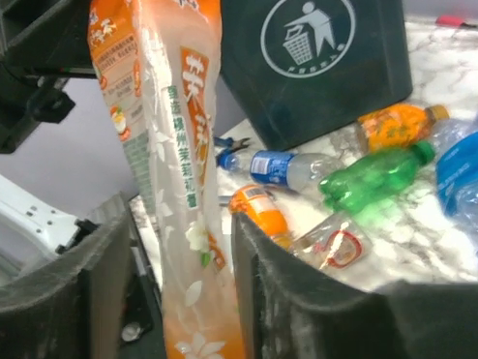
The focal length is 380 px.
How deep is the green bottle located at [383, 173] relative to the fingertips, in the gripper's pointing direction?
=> approx. 21.9 cm
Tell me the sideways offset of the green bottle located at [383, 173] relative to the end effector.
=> 24.1 cm to the right
